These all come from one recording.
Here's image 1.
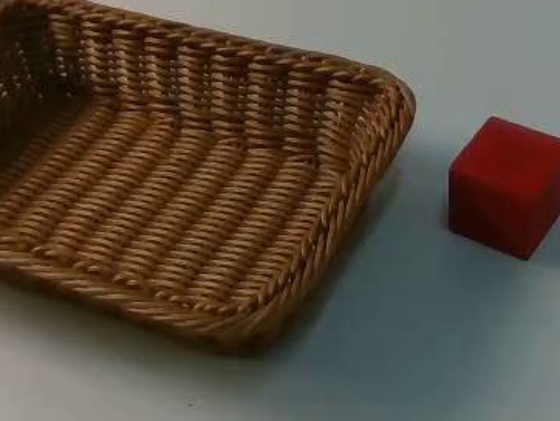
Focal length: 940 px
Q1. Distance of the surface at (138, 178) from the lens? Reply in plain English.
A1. That's 0.581 m.

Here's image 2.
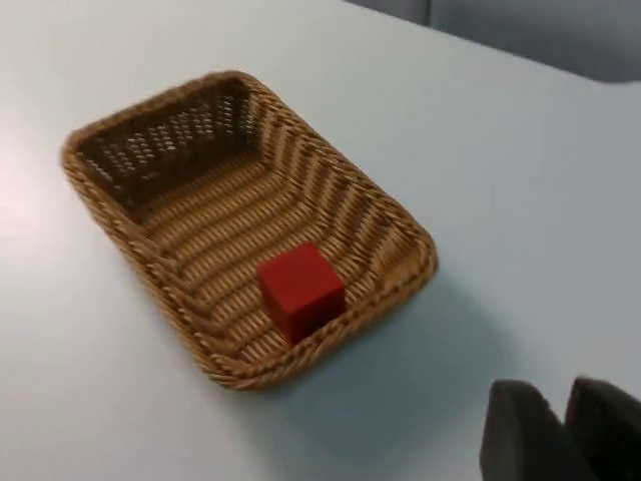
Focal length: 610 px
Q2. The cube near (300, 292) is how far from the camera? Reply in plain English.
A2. Around 0.430 m.

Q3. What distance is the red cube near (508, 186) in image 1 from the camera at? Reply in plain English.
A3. It's 0.475 m away.

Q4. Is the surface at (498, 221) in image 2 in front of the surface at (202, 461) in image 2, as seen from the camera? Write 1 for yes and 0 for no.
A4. 0

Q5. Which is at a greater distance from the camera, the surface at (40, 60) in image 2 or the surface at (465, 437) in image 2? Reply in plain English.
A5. The surface at (40, 60) in image 2 is the more distant one.

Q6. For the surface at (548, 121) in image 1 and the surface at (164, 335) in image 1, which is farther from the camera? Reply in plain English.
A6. The surface at (548, 121) in image 1 is further.

